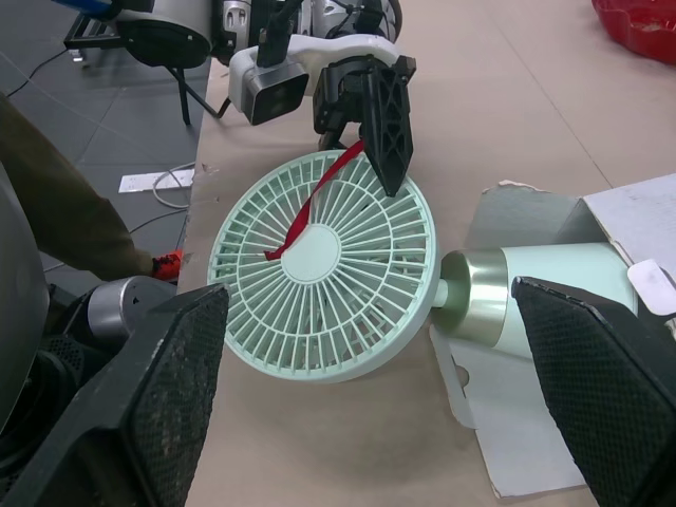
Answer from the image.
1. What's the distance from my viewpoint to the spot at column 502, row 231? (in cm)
30
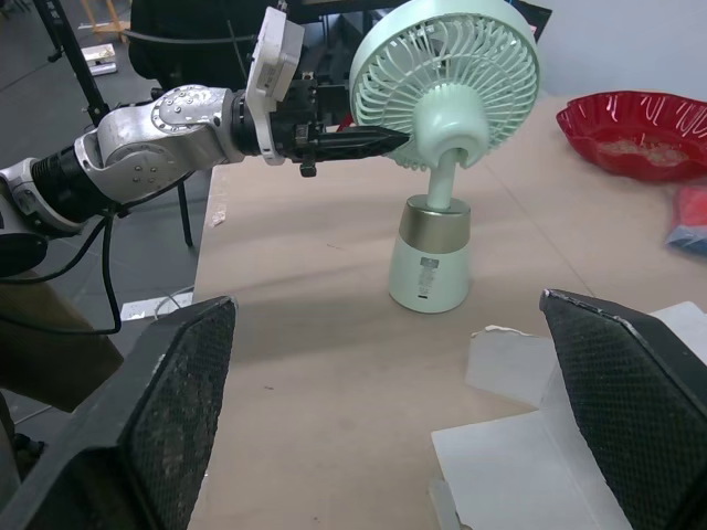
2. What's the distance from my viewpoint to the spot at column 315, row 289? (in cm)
43
